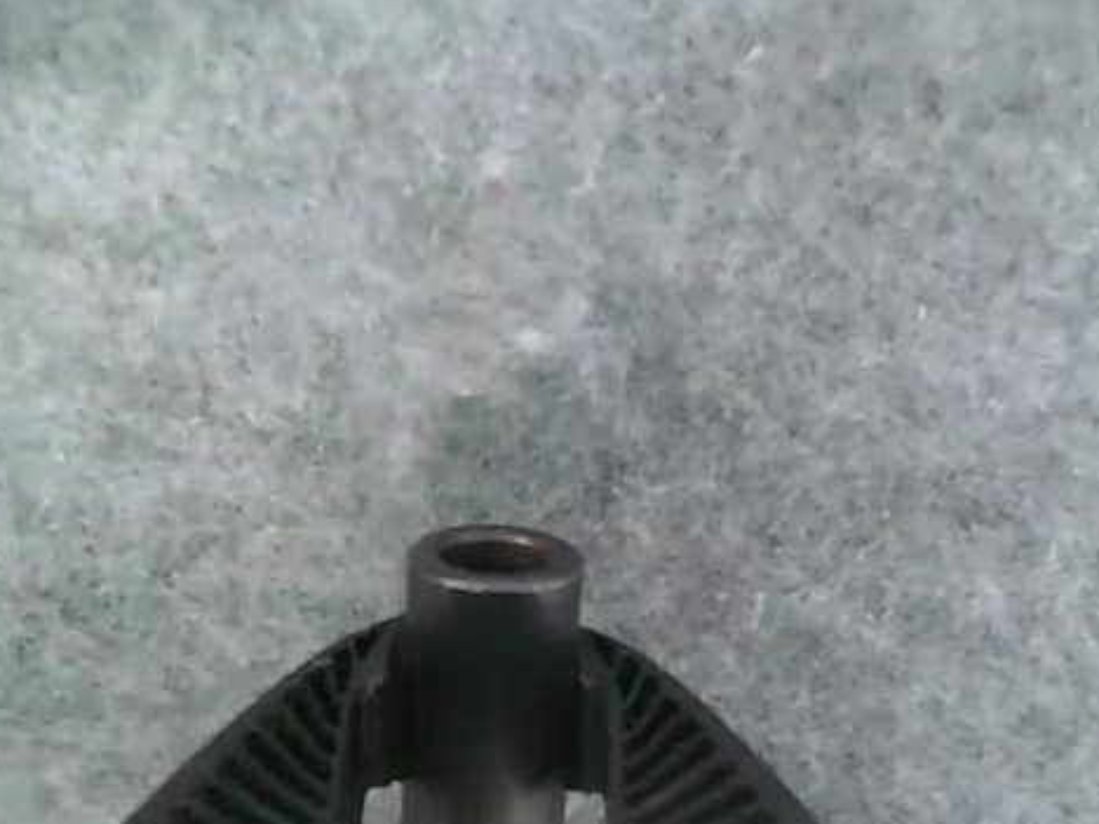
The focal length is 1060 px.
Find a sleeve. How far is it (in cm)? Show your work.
Pixel: (489, 623)
Opposite edges: (383, 704), (590, 704)
Apparent span = 590 - 383 = 207 px
True span ≈ 2.2 cm
Distance from the camera = focal length * true span / apparent span = 1060 * 2.2 / 207 = 11.3 cm
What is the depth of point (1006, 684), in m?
0.147
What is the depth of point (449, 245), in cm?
13.7
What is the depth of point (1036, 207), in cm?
14.4
